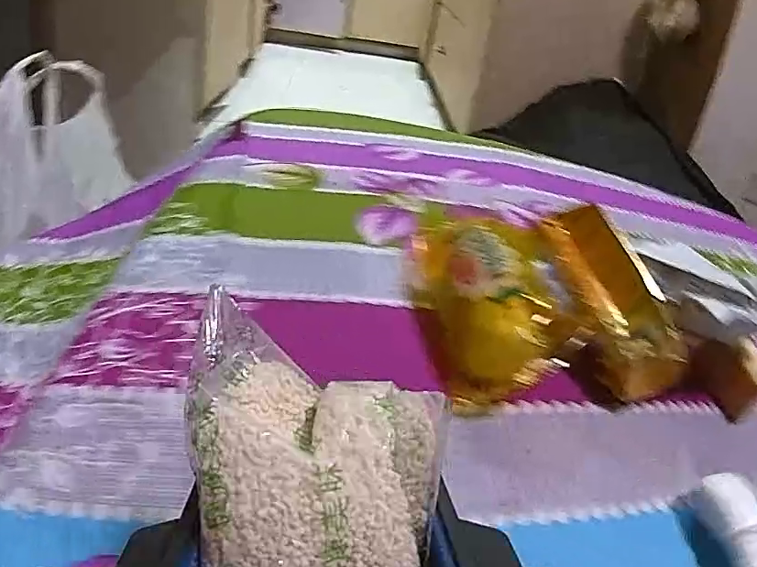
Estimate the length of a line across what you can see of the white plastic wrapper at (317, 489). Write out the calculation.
Actual size ≈ 4.1 cm
Edge pixels: (199, 485), (436, 494)
Apparent size = √((436 - 199)² + (494 - 485)²) = 237 px
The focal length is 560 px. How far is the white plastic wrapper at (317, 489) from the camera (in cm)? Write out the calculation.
Distance = focal length · actual size / apparent size = 560 · 4.1 / 237 = 9.7 cm
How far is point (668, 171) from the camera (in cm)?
116.6
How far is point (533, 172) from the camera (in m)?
0.48
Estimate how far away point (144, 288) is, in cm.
29.3
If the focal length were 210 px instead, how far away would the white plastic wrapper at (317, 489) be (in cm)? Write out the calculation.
Distance = focal length · actual size / apparent size = 210 · 4.1 / 237 = 3.6 cm
